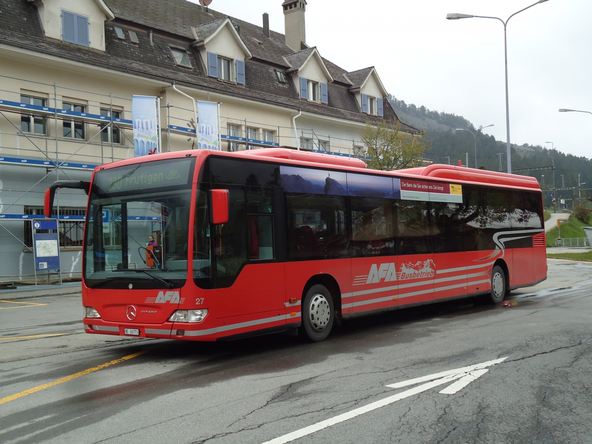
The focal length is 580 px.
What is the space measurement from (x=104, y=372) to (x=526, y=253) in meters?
11.8

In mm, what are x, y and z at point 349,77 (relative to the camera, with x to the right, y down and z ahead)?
(3687, -9975, 40156)

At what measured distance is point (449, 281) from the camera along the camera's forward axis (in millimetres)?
12461

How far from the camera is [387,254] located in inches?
427

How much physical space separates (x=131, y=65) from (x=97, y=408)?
67.1 feet

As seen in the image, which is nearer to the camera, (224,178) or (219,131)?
(224,178)

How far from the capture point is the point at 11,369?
7.52 metres

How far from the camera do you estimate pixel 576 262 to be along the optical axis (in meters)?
31.5

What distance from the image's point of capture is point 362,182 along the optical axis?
412 inches

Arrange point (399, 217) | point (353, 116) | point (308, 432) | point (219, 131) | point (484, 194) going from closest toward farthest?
point (308, 432) < point (399, 217) < point (484, 194) < point (219, 131) < point (353, 116)

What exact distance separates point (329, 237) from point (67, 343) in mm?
4627

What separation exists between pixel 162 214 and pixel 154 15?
24.1 m

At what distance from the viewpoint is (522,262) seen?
598 inches

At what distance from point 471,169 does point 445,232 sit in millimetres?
2101

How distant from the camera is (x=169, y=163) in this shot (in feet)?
25.9

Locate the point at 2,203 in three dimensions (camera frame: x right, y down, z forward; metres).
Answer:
(-10.22, -0.64, 20.28)

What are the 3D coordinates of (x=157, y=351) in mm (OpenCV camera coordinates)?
(-2096, 1947, 8797)

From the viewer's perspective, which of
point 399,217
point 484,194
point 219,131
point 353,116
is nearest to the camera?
point 399,217

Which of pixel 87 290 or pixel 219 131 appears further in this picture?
pixel 219 131

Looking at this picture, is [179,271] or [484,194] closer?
[179,271]

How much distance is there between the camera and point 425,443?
14.8 feet

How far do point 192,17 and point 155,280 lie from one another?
2722 centimetres

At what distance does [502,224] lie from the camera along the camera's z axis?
14.4 meters
